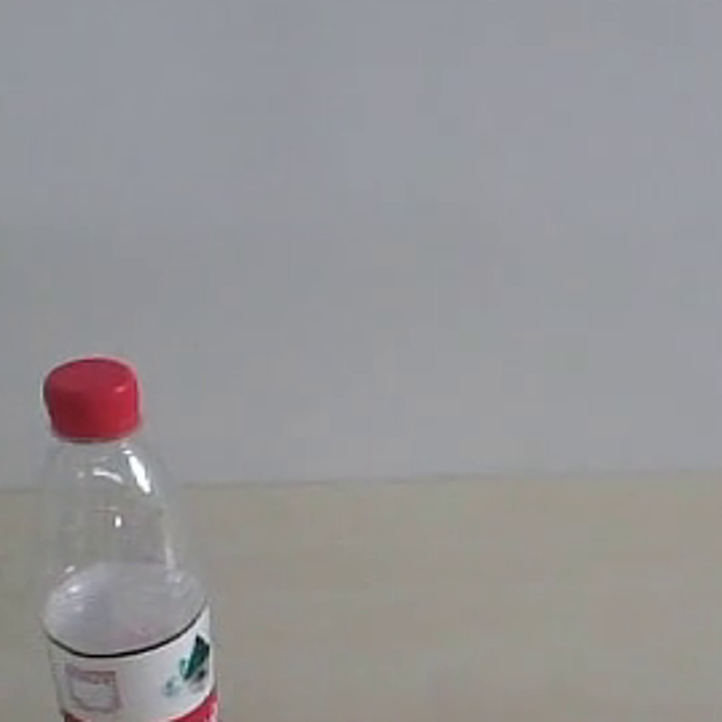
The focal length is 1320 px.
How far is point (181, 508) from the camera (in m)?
0.84
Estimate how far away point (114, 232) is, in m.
0.74
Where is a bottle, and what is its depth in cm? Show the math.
Position in the image: (132, 624)
Endpoints: (45, 627), (206, 596)
Span in pixels = sqrt((206 - 45)**2 + (627 - 596)**2) = 164 px
Real span ~ 6.3 cm
Distance from the camera = focal length * real span / span in pixels = 1320 * 6.3 / 164 = 50.7 cm
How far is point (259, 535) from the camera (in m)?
0.82
